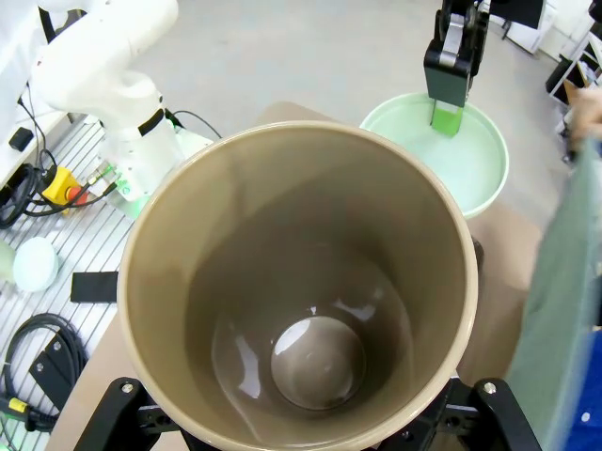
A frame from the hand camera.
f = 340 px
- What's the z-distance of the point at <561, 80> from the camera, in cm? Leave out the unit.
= 215.7
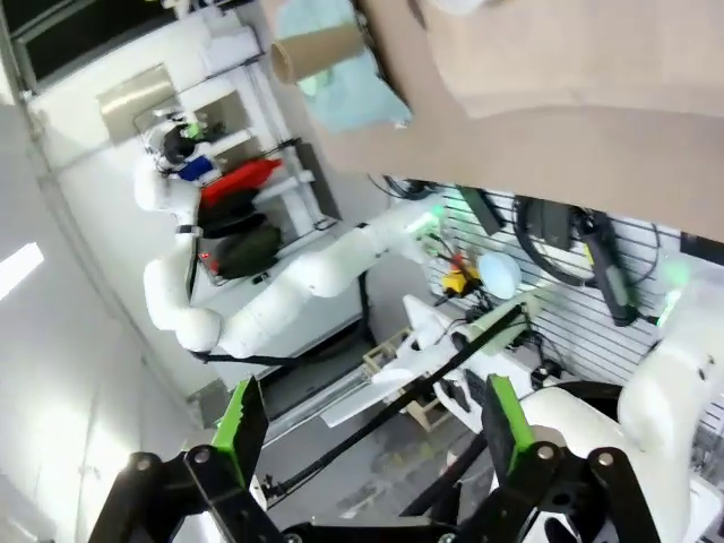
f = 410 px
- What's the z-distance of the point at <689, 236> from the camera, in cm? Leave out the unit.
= 44.3
